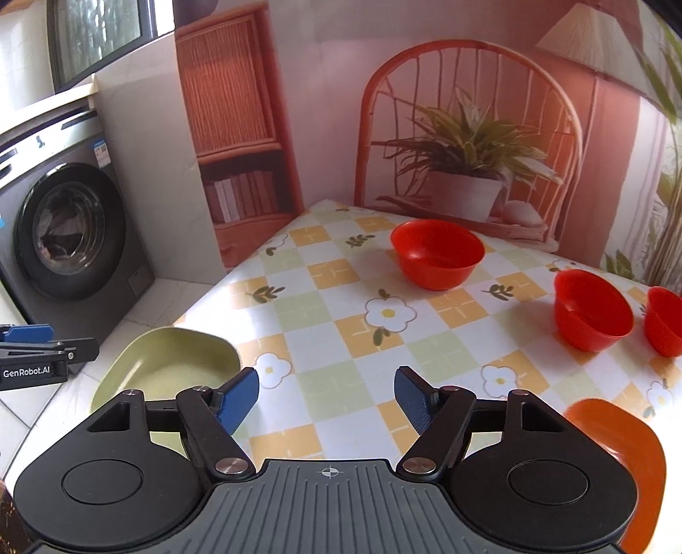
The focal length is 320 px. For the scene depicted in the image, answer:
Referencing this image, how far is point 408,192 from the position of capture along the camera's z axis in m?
0.58

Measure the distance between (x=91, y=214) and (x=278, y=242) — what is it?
1000 millimetres

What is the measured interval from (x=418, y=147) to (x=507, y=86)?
0.658ft

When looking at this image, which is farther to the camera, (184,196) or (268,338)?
(184,196)

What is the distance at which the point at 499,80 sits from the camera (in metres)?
0.36

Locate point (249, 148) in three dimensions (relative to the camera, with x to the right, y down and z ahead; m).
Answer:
(-0.154, -0.298, 0.576)

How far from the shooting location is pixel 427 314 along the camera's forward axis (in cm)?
34.6

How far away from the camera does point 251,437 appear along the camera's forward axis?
0.807ft

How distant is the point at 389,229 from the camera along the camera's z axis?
1.641 feet

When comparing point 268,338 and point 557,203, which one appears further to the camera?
point 557,203

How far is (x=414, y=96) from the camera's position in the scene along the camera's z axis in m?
0.43

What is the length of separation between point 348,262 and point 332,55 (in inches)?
13.84

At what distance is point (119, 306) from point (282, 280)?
3.569ft

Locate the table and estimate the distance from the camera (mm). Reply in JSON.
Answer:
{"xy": [341, 298], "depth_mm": 375}

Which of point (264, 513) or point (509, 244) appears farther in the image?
point (509, 244)

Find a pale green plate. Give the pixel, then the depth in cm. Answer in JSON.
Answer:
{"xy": [171, 362], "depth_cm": 30.4}

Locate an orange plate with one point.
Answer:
(631, 452)

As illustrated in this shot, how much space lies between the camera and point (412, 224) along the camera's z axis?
0.41 m

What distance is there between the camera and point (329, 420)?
0.26 meters

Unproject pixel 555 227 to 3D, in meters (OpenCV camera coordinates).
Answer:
(0.451, -0.138, 0.501)
